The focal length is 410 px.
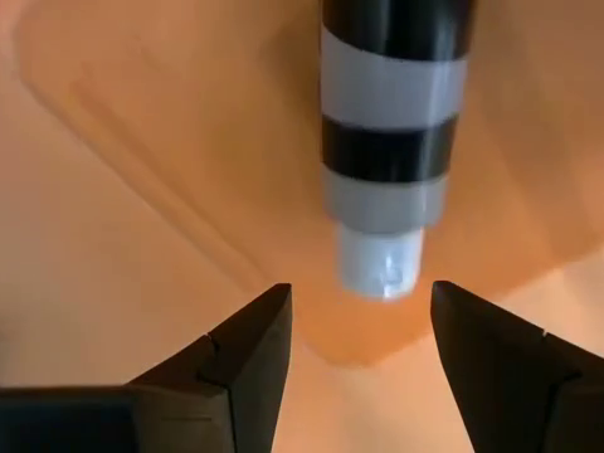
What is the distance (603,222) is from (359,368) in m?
0.113

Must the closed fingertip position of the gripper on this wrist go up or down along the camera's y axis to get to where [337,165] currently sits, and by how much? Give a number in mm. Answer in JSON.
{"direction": "up", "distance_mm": 34}

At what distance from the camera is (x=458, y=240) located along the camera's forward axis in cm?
14.5

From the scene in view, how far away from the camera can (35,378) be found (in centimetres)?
17.6

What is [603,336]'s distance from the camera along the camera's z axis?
0.571ft

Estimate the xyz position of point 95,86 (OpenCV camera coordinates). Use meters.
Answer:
(-0.056, -0.038, 0.115)

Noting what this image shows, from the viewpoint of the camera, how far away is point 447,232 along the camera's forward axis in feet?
0.470

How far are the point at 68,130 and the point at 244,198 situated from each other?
0.053 meters

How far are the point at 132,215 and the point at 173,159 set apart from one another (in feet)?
0.083

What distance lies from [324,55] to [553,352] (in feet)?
0.243

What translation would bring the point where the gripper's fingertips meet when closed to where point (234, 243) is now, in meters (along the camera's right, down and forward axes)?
(-0.041, -0.013, 0.036)

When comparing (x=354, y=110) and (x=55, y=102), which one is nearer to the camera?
(x=354, y=110)

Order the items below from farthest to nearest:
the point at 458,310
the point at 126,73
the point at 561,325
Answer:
1. the point at 561,325
2. the point at 126,73
3. the point at 458,310

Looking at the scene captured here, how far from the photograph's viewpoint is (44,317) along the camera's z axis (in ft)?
0.521

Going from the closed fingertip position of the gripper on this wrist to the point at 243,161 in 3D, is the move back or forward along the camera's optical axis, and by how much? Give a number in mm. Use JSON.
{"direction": "forward", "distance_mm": 20}

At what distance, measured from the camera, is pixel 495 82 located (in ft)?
0.379

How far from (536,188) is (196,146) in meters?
0.112

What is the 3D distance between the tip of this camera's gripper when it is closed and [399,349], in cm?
7.8

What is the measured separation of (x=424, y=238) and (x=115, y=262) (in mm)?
109

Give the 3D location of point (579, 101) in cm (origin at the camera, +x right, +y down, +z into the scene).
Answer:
(8.5, -3.8, 11.9)

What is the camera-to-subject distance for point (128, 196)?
133 millimetres

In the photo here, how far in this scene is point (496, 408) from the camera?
72 millimetres

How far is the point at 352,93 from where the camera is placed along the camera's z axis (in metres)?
0.088

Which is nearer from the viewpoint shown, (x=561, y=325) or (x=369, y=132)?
(x=369, y=132)

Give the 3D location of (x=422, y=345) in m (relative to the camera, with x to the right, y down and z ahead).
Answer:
(0.052, 0.051, 0.173)

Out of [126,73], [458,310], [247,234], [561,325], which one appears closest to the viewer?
[458,310]
